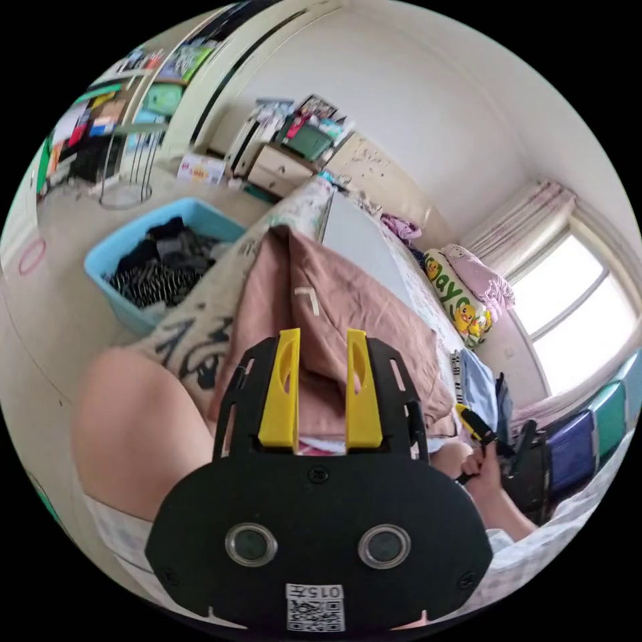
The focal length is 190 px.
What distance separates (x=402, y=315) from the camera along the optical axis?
0.452 m

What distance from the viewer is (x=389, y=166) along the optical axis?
155.9 cm

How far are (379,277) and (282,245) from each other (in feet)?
1.251

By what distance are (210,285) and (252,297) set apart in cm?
7.3

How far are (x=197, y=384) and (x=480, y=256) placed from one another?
104.81 inches

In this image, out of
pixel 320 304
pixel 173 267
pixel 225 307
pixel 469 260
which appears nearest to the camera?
pixel 225 307

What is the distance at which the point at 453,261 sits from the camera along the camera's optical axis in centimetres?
145.6

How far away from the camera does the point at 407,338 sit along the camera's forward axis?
0.400 meters

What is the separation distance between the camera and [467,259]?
1.314 metres

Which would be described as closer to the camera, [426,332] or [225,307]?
[225,307]

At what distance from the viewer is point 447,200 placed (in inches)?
69.29

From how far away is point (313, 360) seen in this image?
0.720 feet

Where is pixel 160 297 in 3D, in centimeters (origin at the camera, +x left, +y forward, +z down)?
(48.1, 43.0, -9.0)

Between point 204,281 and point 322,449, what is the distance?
0.298 m

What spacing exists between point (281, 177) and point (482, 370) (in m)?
2.010

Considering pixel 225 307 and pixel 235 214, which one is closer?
pixel 225 307

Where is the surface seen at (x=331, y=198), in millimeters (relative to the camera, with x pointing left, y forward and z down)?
(-52, 977, -772)

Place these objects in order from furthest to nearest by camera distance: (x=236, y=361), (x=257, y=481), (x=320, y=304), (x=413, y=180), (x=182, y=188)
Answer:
(x=413, y=180)
(x=182, y=188)
(x=320, y=304)
(x=236, y=361)
(x=257, y=481)

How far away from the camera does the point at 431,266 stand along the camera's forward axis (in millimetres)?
1629

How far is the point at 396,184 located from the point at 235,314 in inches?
93.92

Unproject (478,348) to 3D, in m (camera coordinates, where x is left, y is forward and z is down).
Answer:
(-1.566, 1.498, 0.214)

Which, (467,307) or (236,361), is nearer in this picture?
(236,361)

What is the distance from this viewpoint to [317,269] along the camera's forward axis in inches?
12.45
